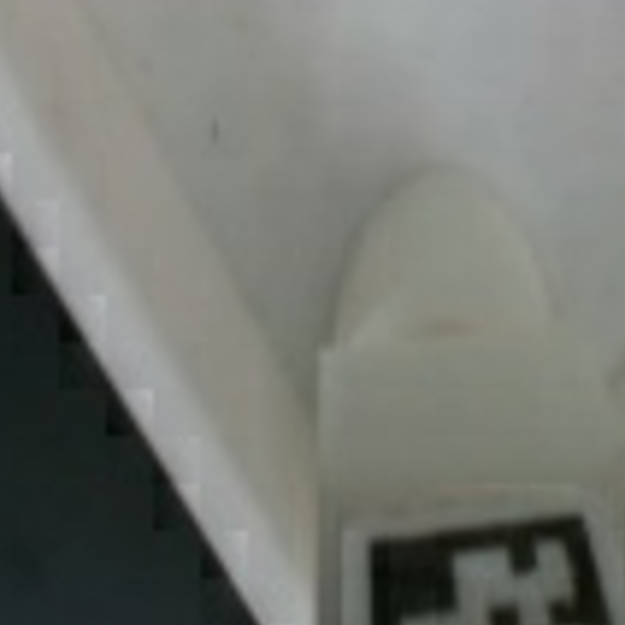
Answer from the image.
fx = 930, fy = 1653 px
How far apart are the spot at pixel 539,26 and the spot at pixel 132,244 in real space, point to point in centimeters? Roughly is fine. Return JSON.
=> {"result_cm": 6}
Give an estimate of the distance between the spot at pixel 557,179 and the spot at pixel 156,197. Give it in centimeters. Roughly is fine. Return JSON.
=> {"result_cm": 6}
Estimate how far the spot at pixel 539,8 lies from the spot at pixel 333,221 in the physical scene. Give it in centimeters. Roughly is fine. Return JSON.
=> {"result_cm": 4}
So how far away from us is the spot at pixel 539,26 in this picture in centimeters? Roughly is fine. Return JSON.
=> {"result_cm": 13}
